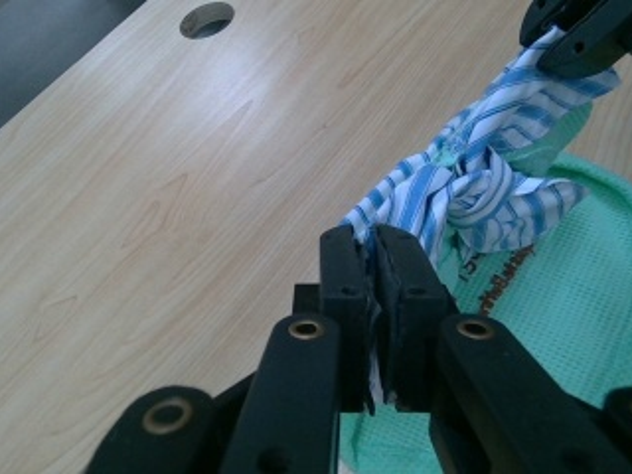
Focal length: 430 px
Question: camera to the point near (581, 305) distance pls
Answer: 18.7 cm

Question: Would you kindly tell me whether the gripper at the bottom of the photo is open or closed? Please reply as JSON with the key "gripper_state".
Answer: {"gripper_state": "closed"}

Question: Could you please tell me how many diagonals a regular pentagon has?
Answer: A regular pentagon has five diagonals.

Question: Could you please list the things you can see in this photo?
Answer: I can see a wood-grain tabletop with a round hole, a knotted blue and white striped cloth, a green textured fabric item, and black gripper parts.

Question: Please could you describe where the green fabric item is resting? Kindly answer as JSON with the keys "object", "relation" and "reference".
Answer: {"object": "green fabric item", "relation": "on", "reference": "wood-grain tabletop"}

